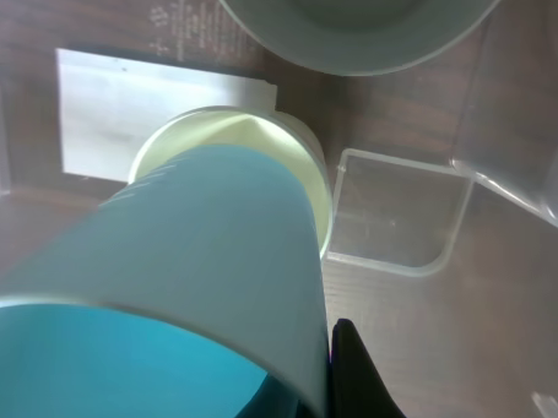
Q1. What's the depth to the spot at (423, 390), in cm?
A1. 27.5 centimeters

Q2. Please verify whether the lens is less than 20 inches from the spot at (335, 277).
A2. yes

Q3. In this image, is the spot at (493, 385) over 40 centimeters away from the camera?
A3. no

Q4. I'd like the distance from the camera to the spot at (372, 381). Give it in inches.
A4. 2.6 inches

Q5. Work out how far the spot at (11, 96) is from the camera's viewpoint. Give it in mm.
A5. 245 millimeters

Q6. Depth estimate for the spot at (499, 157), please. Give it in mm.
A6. 212 millimeters

